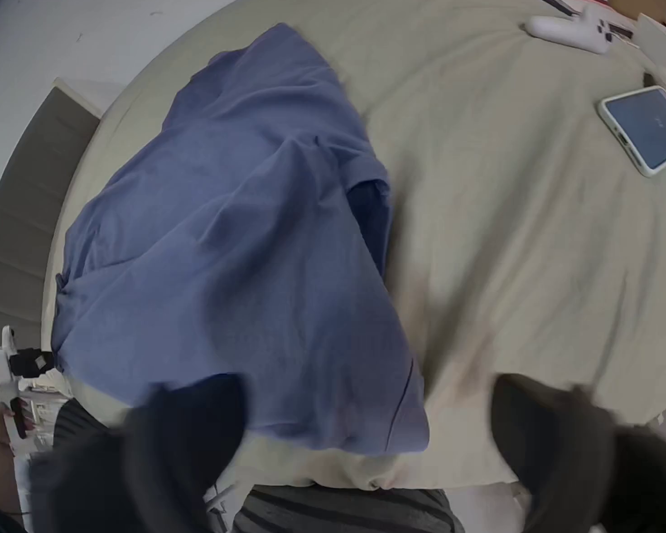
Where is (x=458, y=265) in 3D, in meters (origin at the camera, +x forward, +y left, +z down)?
(0.126, -0.067, 0.000)

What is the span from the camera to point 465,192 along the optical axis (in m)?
0.132

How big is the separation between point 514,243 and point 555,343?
0.060 m

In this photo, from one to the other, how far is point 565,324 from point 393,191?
0.127 metres

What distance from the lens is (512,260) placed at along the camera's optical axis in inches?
4.53

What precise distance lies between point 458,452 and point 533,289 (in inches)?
3.90

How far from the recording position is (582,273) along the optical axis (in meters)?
0.097

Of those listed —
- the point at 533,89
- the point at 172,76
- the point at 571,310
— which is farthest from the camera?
the point at 172,76

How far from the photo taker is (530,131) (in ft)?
0.407

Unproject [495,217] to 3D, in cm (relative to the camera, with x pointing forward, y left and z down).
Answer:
(12.3, -9.1, -2.8)

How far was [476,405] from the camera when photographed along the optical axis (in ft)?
0.354

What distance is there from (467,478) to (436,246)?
0.459 ft

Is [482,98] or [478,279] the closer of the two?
[478,279]

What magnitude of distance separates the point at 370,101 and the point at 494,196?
120 mm

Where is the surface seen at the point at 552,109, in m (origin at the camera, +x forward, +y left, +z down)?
(0.120, -0.160, -0.120)

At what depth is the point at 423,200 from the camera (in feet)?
0.461

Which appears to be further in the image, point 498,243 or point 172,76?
point 172,76

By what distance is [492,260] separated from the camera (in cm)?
11.9

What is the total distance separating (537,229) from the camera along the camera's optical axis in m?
0.112

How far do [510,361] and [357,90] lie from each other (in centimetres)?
22.2

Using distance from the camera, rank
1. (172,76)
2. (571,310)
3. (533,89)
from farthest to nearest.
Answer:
(172,76)
(533,89)
(571,310)

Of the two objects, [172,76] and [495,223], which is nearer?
[495,223]

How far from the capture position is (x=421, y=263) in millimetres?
133
